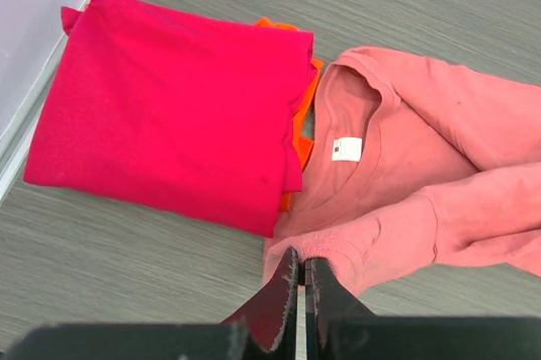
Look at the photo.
The direct distance between the folded crimson t-shirt located at (172, 99) and the orange cloth located at (303, 145) works out to 135 mm.
Side to side, the width of the folded crimson t-shirt is about 232 mm.
Between the orange cloth and the folded crimson t-shirt, the nearer to the camera turns out to be the folded crimson t-shirt.
